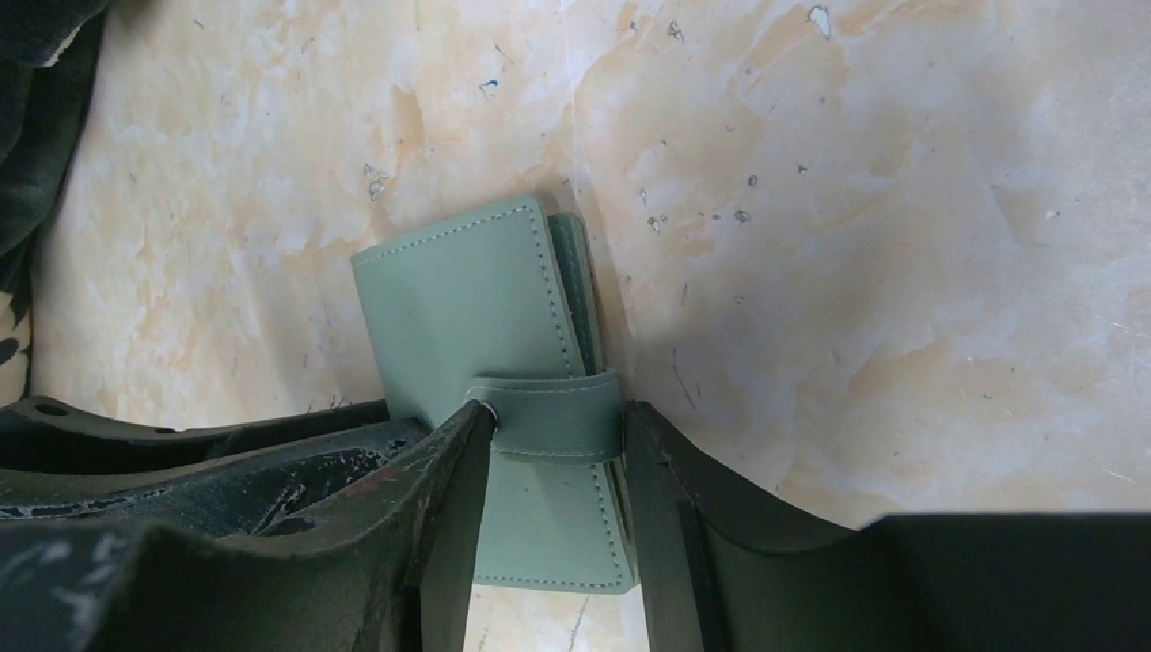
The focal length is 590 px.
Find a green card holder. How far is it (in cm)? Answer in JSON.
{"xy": [477, 299], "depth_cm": 15.7}
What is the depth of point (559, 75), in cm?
14.6
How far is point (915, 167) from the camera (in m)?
0.108
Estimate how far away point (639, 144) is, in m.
0.138
